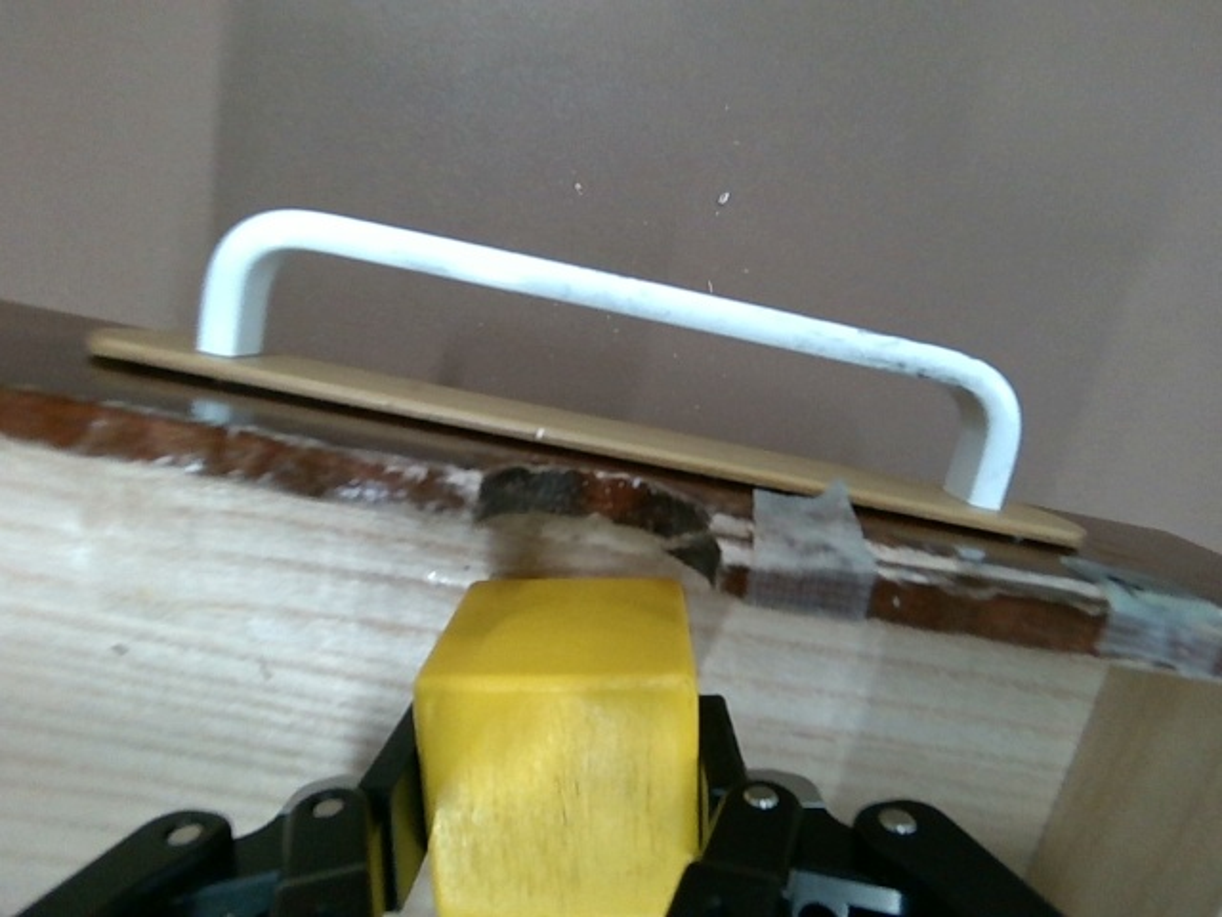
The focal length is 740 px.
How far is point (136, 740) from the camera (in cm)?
19.5
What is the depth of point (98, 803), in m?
0.200
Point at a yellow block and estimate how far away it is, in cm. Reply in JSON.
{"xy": [556, 747], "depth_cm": 12.9}
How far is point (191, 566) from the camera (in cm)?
18.3
